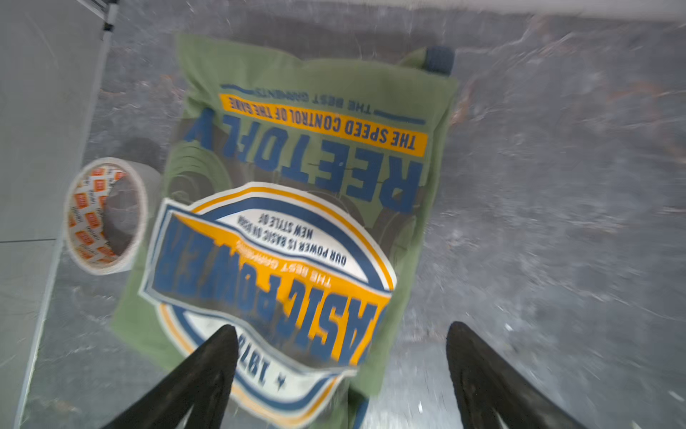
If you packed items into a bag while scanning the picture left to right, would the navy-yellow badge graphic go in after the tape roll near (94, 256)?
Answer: yes
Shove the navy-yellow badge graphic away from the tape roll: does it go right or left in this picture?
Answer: right
